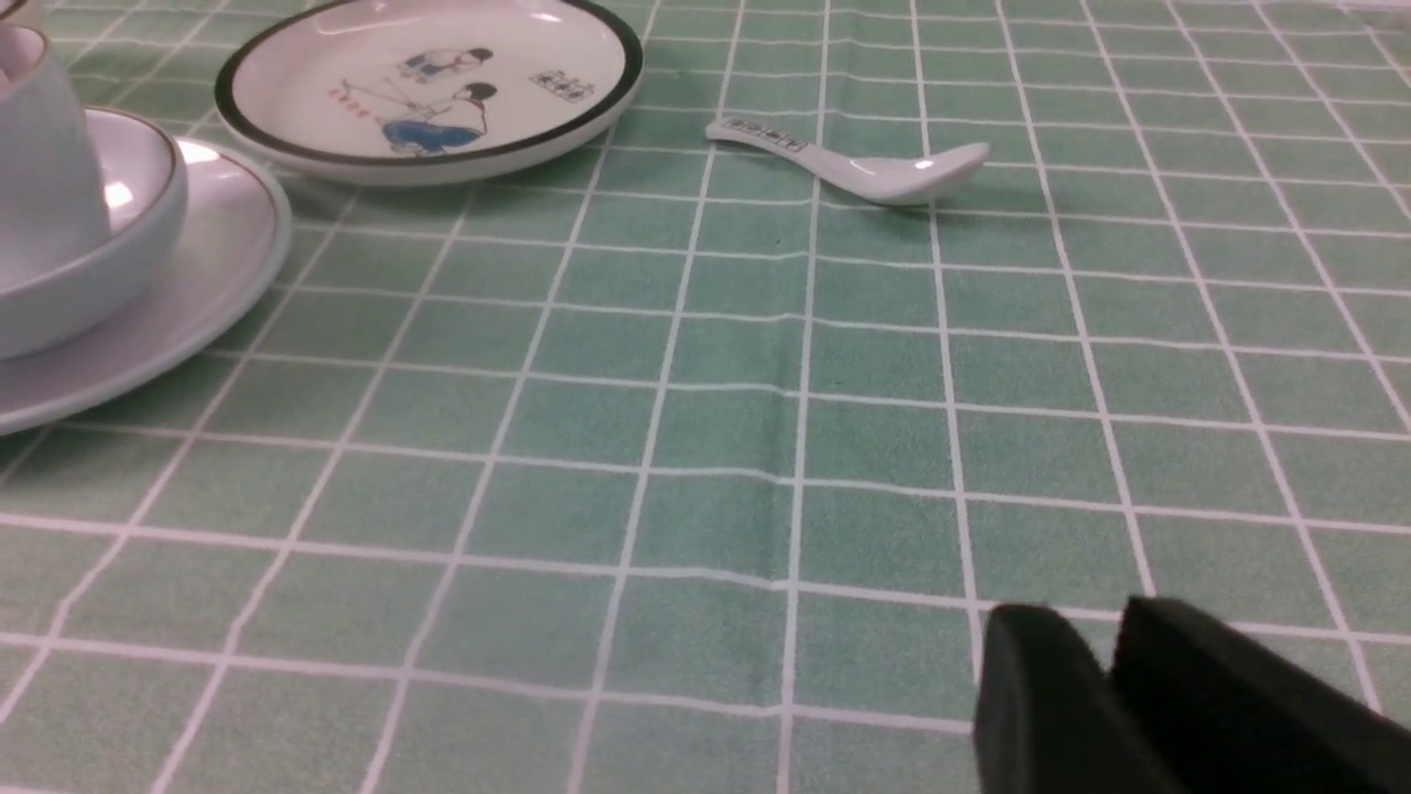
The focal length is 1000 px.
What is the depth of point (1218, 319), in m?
0.365
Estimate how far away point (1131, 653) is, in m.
0.105
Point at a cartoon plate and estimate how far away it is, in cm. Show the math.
Pixel: (413, 92)
Endpoints: (215, 93), (634, 93)
Span in the image = 634 - 215 = 419 px
True span ≈ 18.3 cm
Distance from the camera = focal length × true span / span in the image = 1000 × 18.3 / 419 = 43.7 cm
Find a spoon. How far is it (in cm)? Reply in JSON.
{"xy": [889, 180], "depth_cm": 40.7}
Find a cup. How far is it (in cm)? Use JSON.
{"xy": [51, 172], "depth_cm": 30.6}
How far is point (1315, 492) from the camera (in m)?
0.304
